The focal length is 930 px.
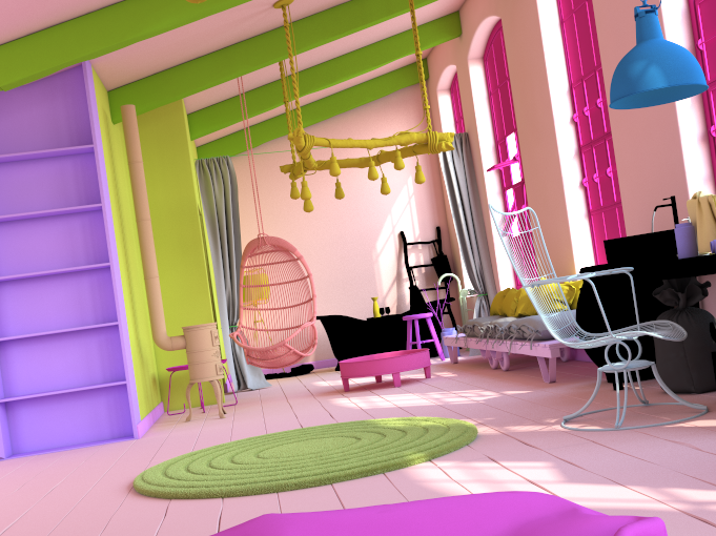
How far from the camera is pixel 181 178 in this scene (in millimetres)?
9663

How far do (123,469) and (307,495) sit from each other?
6.86 feet

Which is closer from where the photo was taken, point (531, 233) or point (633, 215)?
point (633, 215)

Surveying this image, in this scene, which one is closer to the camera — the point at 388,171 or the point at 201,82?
the point at 201,82

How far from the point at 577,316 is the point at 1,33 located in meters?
4.42

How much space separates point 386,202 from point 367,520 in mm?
11875

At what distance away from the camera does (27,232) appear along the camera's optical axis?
7554 millimetres

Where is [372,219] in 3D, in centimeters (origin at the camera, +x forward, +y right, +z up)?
(1318, 21, 69)

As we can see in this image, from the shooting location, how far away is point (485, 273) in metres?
11.3

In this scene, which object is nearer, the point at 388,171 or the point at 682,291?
the point at 682,291

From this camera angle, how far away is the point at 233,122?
1086 centimetres

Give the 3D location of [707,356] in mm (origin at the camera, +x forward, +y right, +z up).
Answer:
(5421, 2053, -522)

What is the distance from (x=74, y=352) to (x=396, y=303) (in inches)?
248

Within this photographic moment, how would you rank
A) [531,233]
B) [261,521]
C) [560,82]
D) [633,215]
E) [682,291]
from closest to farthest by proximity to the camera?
1. [261,521]
2. [682,291]
3. [633,215]
4. [560,82]
5. [531,233]

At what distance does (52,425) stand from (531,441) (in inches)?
173

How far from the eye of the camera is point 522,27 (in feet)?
29.7

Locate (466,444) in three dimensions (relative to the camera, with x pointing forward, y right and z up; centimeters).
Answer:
(478, 56, -91)

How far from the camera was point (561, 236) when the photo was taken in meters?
8.70

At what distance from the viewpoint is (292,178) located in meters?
9.33

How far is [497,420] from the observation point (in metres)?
5.50

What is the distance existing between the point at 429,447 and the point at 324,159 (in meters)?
8.93

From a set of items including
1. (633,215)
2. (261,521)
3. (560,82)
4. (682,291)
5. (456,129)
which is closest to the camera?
(261,521)

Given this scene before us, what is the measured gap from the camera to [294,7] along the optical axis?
27.9 feet
